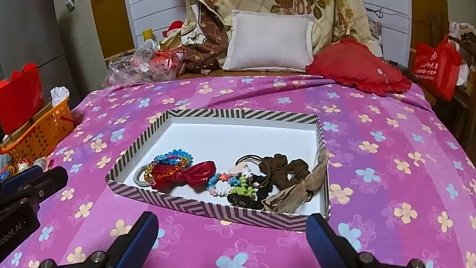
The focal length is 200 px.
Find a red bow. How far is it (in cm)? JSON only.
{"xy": [198, 175], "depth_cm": 29.6}
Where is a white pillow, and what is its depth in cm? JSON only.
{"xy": [269, 41], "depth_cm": 79.3}
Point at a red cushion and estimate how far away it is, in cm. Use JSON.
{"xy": [347, 62], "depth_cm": 57.8}
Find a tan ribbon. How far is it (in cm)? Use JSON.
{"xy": [286, 202], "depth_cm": 22.1}
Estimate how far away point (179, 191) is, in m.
0.298
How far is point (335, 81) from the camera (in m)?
0.570
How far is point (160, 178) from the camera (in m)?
0.289
